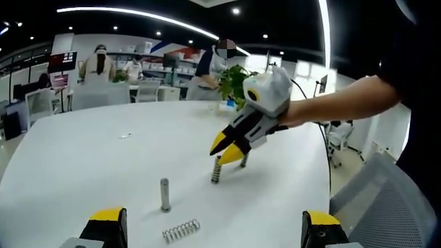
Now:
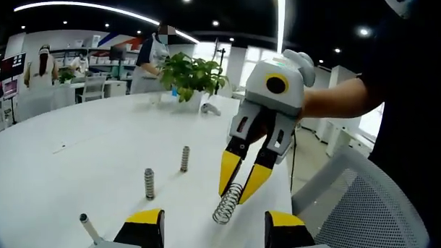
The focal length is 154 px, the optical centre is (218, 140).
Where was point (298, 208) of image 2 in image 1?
[335, 208]
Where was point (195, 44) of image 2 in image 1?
[246, 56]
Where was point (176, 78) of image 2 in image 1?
[234, 89]
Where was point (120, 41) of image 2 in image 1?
[172, 49]
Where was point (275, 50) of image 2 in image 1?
[323, 64]
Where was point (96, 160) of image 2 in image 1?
[163, 148]
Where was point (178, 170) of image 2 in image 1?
[238, 164]
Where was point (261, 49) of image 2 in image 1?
[310, 63]
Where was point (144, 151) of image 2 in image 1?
[208, 147]
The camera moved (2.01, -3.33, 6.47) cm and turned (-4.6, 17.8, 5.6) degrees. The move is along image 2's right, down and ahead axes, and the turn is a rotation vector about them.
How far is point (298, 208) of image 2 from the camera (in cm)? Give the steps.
In image 1: (335, 208)
Lens distortion: too large to triangulate
Depth by eye: about 28.0 cm
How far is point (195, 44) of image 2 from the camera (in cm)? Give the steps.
In image 1: (246, 56)
Lens distortion: too large to triangulate
Depth by eye: about 484.6 cm
